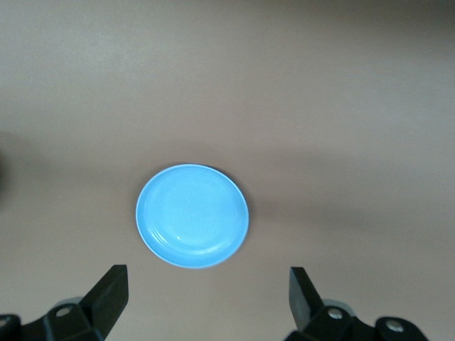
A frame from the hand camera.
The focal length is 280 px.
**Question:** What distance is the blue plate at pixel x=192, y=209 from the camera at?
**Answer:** approx. 49.8 centimetres

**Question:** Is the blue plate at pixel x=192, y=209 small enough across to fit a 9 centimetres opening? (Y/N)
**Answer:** N

